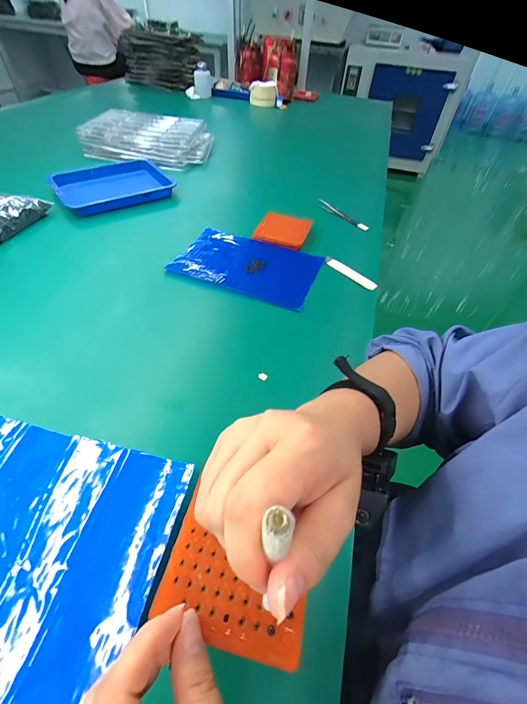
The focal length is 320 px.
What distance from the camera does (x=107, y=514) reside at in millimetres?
271

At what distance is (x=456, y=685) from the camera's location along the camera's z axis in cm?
17.1

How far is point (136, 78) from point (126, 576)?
167.3 cm

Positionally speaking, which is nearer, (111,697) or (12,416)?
(111,697)

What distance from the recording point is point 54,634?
21.9 cm

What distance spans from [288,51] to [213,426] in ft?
4.41

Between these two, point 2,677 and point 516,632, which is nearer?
point 516,632

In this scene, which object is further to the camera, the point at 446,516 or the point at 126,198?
the point at 126,198

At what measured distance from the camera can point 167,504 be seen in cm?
27.3

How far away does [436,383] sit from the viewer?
0.29 metres

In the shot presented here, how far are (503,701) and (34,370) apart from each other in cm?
45.3

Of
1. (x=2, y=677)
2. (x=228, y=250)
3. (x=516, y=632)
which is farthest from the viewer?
(x=228, y=250)

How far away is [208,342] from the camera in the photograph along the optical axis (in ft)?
1.35

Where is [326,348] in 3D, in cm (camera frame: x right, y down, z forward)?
(9.1, -0.5, 45.7)

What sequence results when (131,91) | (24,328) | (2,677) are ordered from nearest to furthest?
(2,677), (24,328), (131,91)

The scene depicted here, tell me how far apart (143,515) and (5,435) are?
16.2 cm

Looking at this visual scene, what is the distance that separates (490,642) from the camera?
0.17 metres

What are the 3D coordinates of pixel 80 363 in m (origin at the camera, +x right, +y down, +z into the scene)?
(-0.211, 0.014, 0.367)

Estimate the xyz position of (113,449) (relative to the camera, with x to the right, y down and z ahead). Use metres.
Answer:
(-0.144, 0.093, 0.305)

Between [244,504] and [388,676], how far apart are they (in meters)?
0.19

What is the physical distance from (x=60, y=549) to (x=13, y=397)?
0.17 m

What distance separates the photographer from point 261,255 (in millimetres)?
535

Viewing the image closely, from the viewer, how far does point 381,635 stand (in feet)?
0.78
